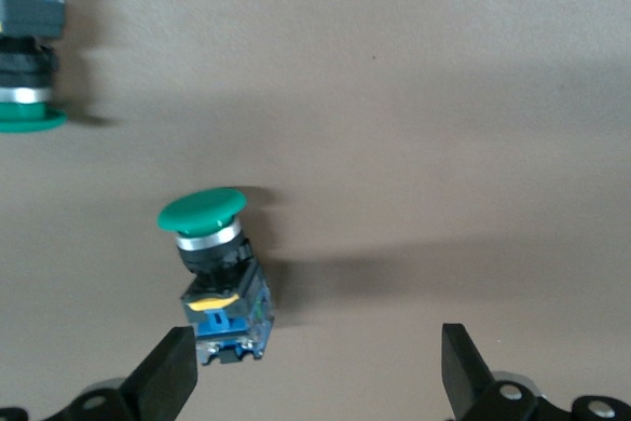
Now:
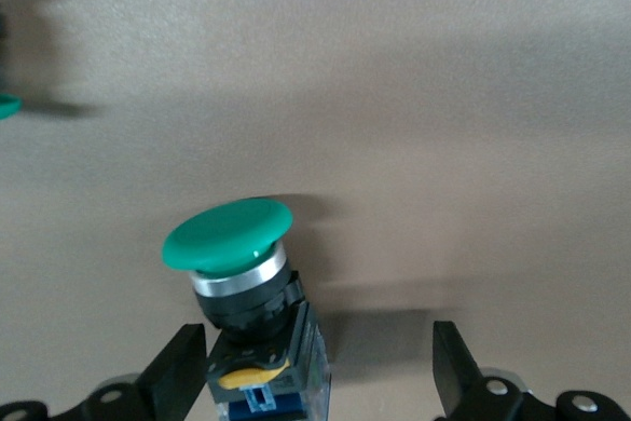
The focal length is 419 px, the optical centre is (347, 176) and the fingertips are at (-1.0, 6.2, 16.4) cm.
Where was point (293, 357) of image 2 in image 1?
[241, 292]
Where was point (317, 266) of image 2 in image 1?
[265, 237]
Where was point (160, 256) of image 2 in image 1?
[155, 222]
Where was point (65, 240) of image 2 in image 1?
[86, 210]
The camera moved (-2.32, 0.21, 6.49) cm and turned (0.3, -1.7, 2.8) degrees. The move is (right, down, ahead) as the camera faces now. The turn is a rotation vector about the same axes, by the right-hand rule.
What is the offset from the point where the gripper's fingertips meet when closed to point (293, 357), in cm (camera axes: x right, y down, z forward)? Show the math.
In image 1: (241, 292)
Lens distortion: small
Corrected for the turn = (241, 292) rotated by (-0.3, 1.7, -2.8) degrees = (260, 298)
Disparity in y = 298 − 357 = -59 px
Pixels from centre = 298 − 176 = 122 px
Depth = (focal length × move down − pixels from centre × move ahead) / disparity = (419 × 0.21 − 122 × 6.49) / (-59) = (87.99 − 791.78) / (-59) = -703.79 / (-59) = 11.9 cm
Right of the camera = (x − centre x) × depth / focal length = (293 − 347) × 11.9 / 419 = -1.5 cm
Down from the camera = (y − centre y) × depth / focal length = (357 − 176) × 11.9 / 419 = 5.1 cm
From the fingertips = (right, down, depth) − fingertips = (-1.5, 5.1, 11.9) − (-1.0, 6.2, 16.4) = (-0.5, -1.1, -4.5) cm
Is that point where the fingertips would close? maybe
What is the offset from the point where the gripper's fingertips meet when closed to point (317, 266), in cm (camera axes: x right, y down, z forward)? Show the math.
In image 1: (265, 237)
Lens distortion: small
Corrected for the turn = (265, 237) rotated by (-0.3, 1.7, -2.8) degrees = (281, 243)
Disparity in x = 281 − 317 = -36 px
Pixels from centre = 281 − 347 = -66 px
Depth = (focal length × move right − pixels from centre × move ahead) / disparity = (419 × (-2.32) − (-66) × 6.49) / (-36) = (-972.08 − (-428.34)) / (-36) = -543.74 / (-36) = 15.1 cm
Right of the camera = (x − centre x) × depth / focal length = (317 − 347) × 15.1 / 419 = -1.1 cm
Down from the camera = (y − centre y) × depth / focal length = (266 − 176) × 15.1 / 419 = 3.2 cm
From the fingertips = (right, down, depth) − fingertips = (-1.1, 3.2, 15.1) − (-1.0, 6.2, 16.4) = (-0.1, -3.0, -1.3) cm
Is that point where the fingertips would close? no
